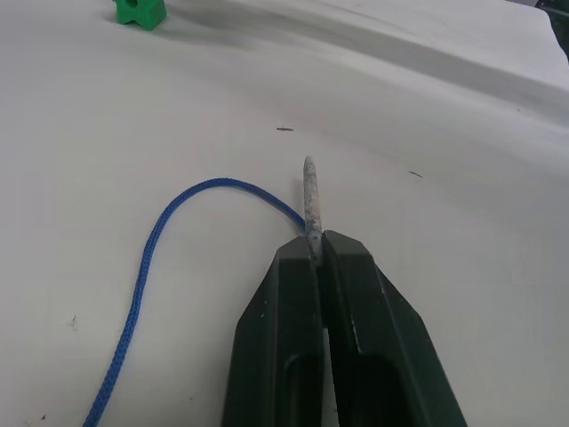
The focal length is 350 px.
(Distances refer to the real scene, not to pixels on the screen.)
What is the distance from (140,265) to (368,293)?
0.07 metres

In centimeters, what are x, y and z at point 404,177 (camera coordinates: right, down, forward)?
(5.1, -1.5, 15.0)

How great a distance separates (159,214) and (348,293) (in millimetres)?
72

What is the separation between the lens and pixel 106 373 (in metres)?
0.08

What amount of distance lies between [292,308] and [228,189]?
0.236 ft

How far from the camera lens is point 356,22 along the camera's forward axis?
12.24 inches

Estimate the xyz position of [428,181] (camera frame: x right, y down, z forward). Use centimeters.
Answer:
(6.3, -1.4, 15.2)

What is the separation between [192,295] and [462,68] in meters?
0.27

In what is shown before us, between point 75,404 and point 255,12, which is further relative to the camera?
point 255,12

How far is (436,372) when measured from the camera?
58 millimetres

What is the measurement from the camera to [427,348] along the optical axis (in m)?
0.06

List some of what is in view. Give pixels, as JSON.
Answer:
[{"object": "lace", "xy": [147, 266]}]

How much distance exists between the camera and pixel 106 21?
0.759 ft

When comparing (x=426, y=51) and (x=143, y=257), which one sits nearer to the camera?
(x=143, y=257)

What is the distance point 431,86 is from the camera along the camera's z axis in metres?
0.23

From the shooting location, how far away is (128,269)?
99 mm

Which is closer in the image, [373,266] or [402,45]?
[373,266]

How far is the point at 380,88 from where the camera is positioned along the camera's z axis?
0.22 metres
